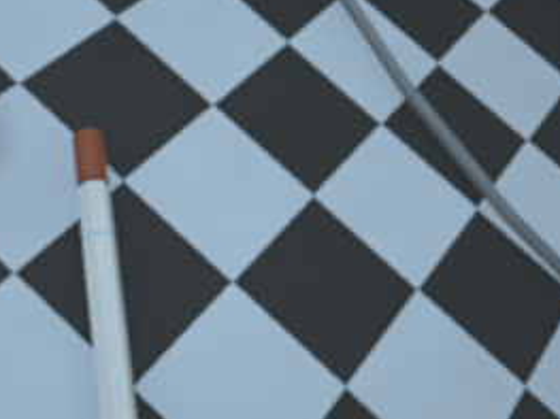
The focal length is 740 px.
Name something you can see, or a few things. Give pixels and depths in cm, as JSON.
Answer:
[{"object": "pencil", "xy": [109, 332], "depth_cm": 15.0}]

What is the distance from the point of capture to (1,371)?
0.14 m

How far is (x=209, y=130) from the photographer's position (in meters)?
0.19

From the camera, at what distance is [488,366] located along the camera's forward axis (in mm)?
193

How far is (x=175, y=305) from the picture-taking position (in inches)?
6.54

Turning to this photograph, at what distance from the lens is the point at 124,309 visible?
0.16 m

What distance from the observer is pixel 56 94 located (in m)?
0.18

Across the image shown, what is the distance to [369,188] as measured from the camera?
205 millimetres

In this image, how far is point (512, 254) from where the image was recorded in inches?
8.42
